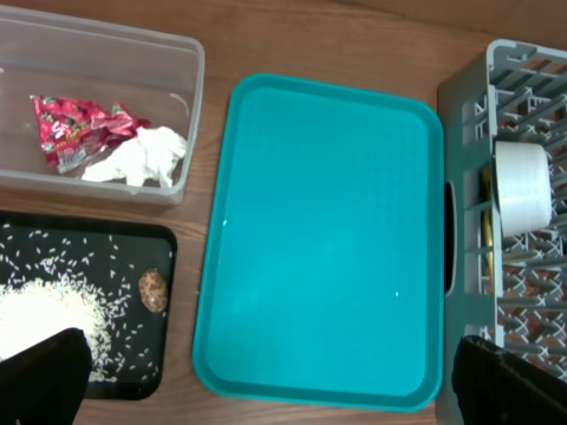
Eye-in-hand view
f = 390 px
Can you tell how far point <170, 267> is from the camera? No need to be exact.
~460 millimetres
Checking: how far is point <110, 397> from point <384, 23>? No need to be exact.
~634 millimetres
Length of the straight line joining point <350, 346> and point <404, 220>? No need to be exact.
~181 millimetres
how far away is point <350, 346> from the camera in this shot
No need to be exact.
~471 millimetres
